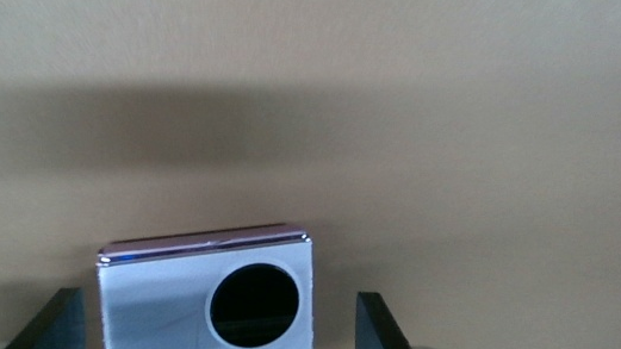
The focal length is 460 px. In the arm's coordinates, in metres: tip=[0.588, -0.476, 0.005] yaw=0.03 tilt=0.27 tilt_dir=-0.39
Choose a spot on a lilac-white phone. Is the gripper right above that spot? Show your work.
Lilac-white phone: pixel (205, 318)
Going straight down, the gripper lands at: (221, 301)
Offset right in the picture ≈ -0.007 m
Offset up in the picture ≈ -0.002 m
Picture right, in the arm's axes = (cos(yaw), sin(yaw)) = (cos(0.03), sin(0.03)) = (1.000, 0.030)
Picture up, in the arm's axes = (-sin(yaw), cos(yaw)) = (-0.030, 1.000)
Move = offset right * picture right + offset up * picture up = -0.007 * (1.000, 0.030) + (-0.002) * (-0.030, 1.000) = (-0.007, -0.002) m
Goal = tip + move = (0.588, -0.476) + (-0.007, -0.002) = (0.581, -0.478) m
Distance to move = sqrt((-0.007)^2 + (-0.002)^2) = 0.007 m
Lined up (within 0.02 m)? 0.007 < 0.02, so yes
